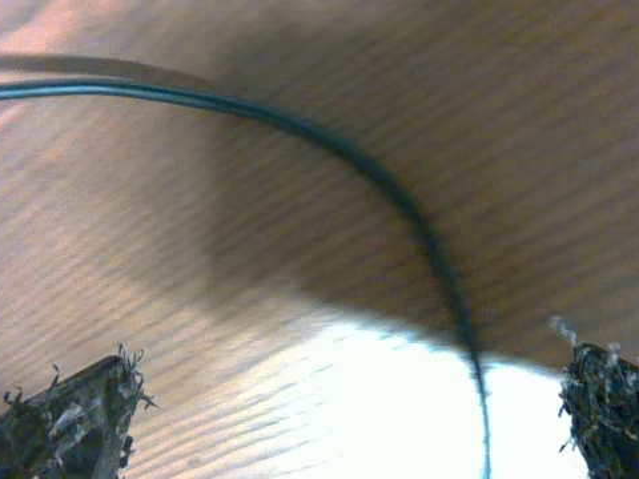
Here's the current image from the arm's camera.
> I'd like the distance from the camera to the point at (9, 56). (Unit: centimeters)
14.5
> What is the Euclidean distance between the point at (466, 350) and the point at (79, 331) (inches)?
5.0
